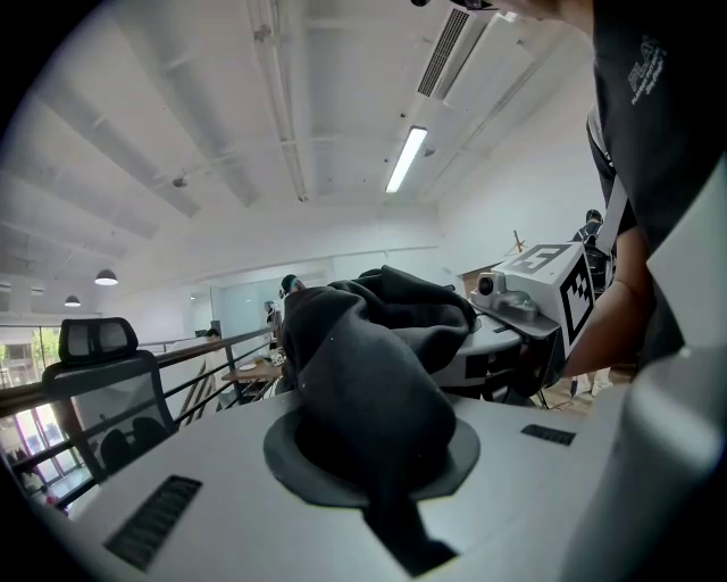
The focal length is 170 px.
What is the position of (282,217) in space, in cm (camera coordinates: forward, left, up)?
(293.3, 153.6, 141.3)

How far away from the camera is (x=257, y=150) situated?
5.489 feet

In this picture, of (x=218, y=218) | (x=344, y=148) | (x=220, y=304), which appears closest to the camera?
(x=344, y=148)

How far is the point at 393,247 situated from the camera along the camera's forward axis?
3.276m

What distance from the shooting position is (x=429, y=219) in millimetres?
3442

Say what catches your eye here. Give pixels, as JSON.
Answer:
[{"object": "bag", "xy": [375, 375]}]

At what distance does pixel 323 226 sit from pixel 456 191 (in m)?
2.699

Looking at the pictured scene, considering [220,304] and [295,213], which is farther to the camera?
[220,304]

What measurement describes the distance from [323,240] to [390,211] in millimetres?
1475

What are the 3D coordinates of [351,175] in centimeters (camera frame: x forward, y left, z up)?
(262.9, 20.0, 201.4)

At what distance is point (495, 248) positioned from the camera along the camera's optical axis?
230.4 centimetres

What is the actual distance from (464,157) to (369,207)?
1.916 metres

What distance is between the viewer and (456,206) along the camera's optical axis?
294.9 centimetres

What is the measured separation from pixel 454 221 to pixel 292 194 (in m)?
3.224

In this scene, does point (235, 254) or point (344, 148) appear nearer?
point (344, 148)

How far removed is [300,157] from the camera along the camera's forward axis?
200.8cm

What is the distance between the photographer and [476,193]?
2.418 metres

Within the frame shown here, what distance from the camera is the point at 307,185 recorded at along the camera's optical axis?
8.699ft
